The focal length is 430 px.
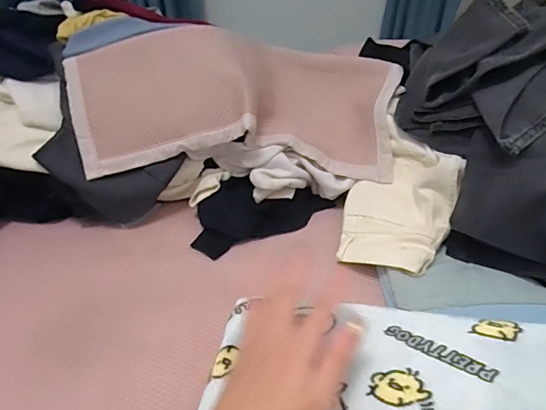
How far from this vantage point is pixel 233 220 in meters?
0.825

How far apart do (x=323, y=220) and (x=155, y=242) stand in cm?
32.5

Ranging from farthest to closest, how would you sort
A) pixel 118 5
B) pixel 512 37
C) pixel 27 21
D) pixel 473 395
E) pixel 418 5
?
pixel 418 5, pixel 27 21, pixel 118 5, pixel 512 37, pixel 473 395

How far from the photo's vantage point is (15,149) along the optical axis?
79.5 centimetres

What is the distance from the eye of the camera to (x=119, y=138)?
79.6 centimetres

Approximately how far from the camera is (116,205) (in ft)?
2.770

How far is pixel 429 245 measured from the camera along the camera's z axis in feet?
2.264

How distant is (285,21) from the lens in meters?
2.235

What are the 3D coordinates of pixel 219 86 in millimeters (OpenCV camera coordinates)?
(-104, -229, 828)

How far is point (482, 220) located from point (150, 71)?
65.9 cm

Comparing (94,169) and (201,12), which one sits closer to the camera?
(94,169)

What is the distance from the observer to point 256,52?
2.780ft

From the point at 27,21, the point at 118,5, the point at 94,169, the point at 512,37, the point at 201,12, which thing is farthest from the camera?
the point at 201,12

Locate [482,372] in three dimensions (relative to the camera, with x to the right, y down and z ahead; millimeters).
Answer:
(147, 118, 301)

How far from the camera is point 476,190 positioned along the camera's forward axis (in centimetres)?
65.0

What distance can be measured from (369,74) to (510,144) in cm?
39.5

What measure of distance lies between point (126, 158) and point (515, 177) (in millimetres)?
643

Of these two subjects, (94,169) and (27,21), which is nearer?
(94,169)

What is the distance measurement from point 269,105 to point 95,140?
343 millimetres

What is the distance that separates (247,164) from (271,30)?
165.6 cm

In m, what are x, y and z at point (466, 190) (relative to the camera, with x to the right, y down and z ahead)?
(0.299, -0.022, 0.662)

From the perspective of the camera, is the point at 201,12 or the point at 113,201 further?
the point at 201,12

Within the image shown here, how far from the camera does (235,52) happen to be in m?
0.833
